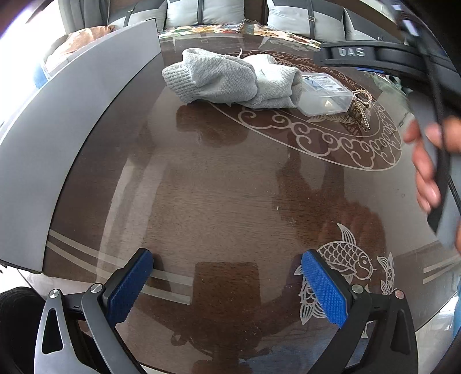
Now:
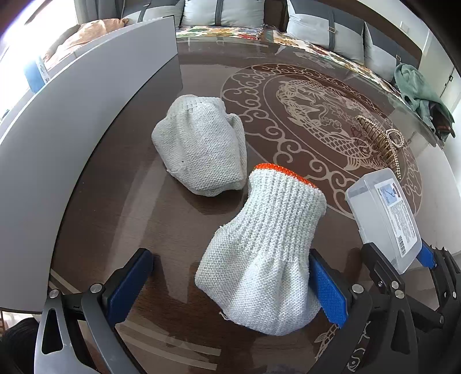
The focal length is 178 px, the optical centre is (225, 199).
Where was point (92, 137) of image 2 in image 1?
[88, 124]
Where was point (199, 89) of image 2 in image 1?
hidden
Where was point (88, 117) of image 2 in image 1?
[83, 108]
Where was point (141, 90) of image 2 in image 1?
[128, 86]
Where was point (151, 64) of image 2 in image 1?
[137, 63]
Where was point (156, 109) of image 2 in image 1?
[142, 98]
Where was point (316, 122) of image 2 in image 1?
hidden
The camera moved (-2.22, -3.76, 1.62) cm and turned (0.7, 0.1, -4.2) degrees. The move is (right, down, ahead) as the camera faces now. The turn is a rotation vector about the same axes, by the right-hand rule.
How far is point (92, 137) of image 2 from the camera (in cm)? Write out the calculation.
In image 1: (88, 124)
Lens distortion: too large to triangulate
Depth: about 14.6 cm
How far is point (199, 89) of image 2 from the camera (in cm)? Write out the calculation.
In image 1: hidden, so can't triangulate
Depth: about 20.3 cm
